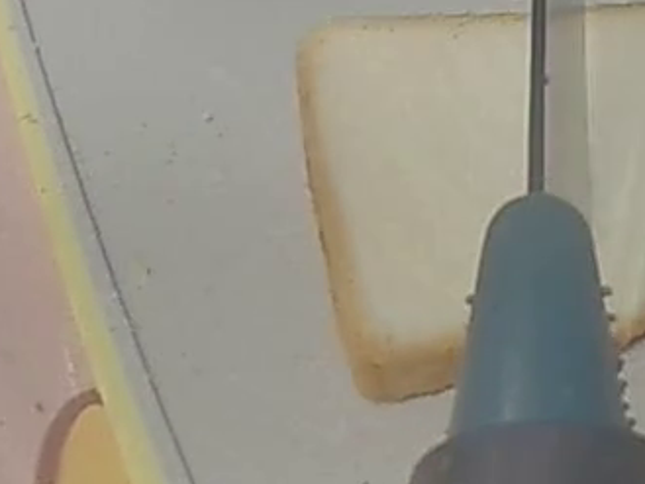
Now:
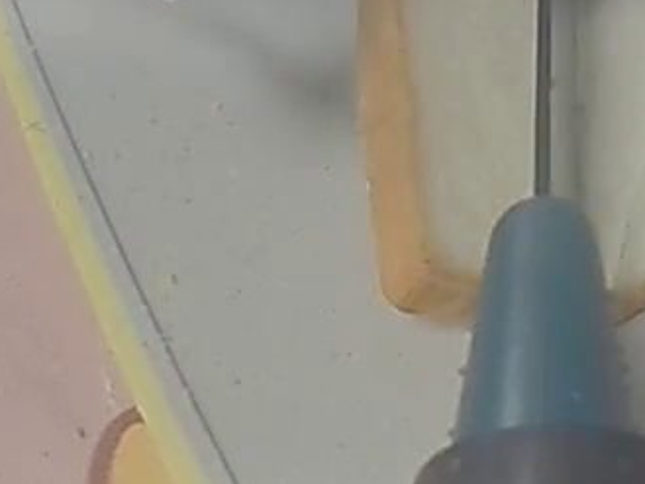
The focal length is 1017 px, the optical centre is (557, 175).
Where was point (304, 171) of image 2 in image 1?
[287, 187]
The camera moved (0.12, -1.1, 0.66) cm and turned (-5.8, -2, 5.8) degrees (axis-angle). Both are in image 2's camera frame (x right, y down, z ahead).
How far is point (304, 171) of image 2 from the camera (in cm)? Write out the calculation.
Match in image 1: (287, 187)
Lens distortion: small
With the camera's turn undone = (287, 187) rotated by (5.8, 2, -5.8) degrees = (321, 110)
Shift in y = 110 - 171 = -61 px
Pixels from centre = 110 - 175 = -65 px
Depth = (focal length × move down - pixels from centre × move ahead) / shift = (1017 × (-1.1) - (-65) × 0.66) / (-61) = (-1118.7 - (-42.9)) / (-61) = -1075.8 / (-61) = 17.6 cm
